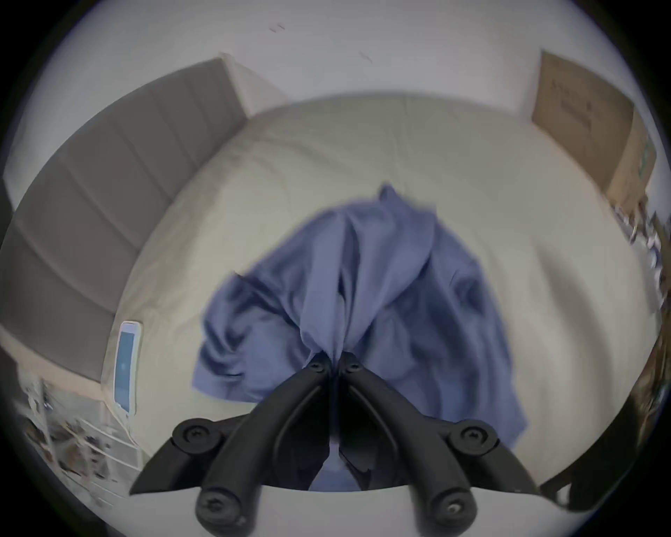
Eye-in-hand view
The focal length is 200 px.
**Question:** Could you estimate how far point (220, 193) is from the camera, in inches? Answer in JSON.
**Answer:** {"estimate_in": 13.6}

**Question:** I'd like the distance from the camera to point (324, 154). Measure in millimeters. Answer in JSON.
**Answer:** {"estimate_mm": 343}

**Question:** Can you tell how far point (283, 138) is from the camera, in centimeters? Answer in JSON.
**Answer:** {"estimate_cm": 43.6}

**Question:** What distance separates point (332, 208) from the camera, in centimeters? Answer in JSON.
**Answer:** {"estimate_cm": 25.4}

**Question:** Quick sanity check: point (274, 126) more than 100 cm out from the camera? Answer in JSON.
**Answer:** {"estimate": false}

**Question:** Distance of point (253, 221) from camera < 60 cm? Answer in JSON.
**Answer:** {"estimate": true}

